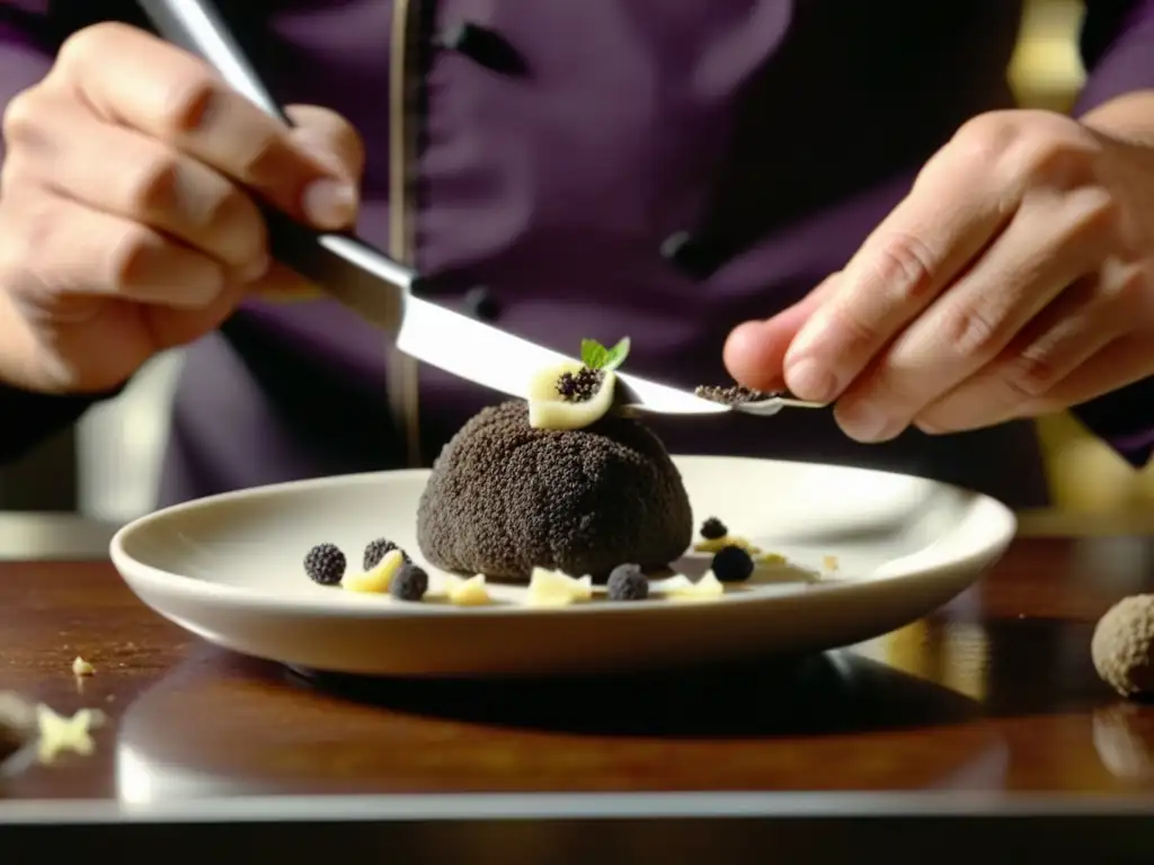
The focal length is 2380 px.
Question: What's the pale yellow garnish piece at (562, 407)'s width?
A. 27 millimeters
B. 7 millimeters
C. 53 millimeters
D. 14 millimeters
Answer: A. 27 millimeters

Question: How far do you reckon the food crumb on table at (64, 732) is from the pale yellow garnish piece at (562, 407)?
A. 86 millimeters
B. 212 millimeters
C. 135 millimeters
D. 55 millimeters
Answer: B. 212 millimeters

Question: Give the true size of the food crumb on table at (64, 732) along its longest axis. Report lengths in millimetres.
Answer: 18 millimeters

